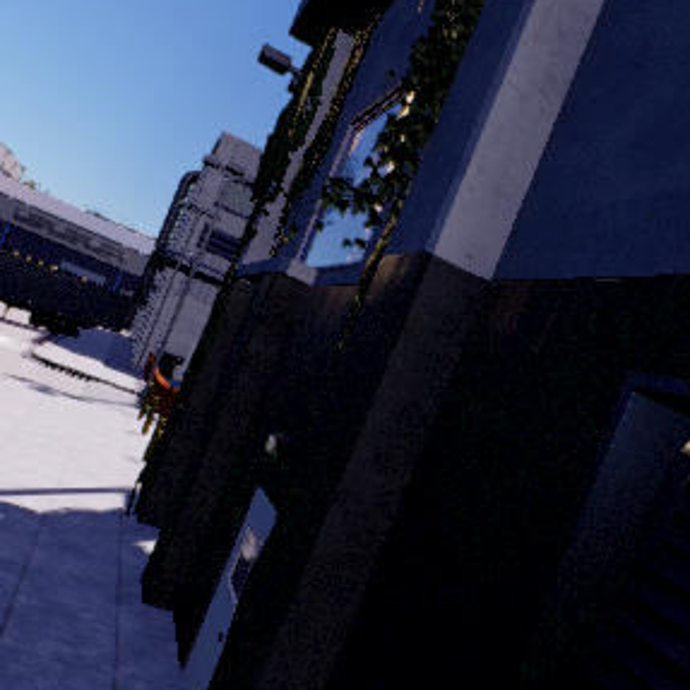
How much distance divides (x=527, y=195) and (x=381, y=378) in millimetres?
1571

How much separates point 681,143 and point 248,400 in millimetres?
7934

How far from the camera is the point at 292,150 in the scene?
47.7ft

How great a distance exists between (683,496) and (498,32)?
11.9 ft

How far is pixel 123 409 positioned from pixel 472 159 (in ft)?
83.1

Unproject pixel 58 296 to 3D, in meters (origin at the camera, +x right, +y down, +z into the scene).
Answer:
(-16.45, -2.58, 46.72)

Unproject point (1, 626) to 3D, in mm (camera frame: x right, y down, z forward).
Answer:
(-3762, 3136, 8575)

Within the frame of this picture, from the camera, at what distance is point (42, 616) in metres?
9.17

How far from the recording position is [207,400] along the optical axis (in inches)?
579

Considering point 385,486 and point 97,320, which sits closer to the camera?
point 385,486

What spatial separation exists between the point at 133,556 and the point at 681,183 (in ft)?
36.2

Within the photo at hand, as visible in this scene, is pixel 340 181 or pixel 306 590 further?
pixel 340 181

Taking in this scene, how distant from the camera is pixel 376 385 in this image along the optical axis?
5.05m

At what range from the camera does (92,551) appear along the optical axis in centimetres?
1203

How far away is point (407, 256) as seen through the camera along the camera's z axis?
5391 millimetres

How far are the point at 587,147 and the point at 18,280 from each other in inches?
1720

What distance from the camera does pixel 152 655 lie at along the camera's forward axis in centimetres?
919

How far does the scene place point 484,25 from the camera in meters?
5.84

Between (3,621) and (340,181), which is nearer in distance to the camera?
(340,181)

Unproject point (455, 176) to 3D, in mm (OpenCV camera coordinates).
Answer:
(746, -1085, 5124)

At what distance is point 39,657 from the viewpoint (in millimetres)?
8182

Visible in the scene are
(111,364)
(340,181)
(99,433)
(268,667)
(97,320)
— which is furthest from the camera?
(97,320)

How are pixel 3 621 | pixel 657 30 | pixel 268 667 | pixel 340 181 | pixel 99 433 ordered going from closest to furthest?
pixel 657 30, pixel 268 667, pixel 340 181, pixel 3 621, pixel 99 433
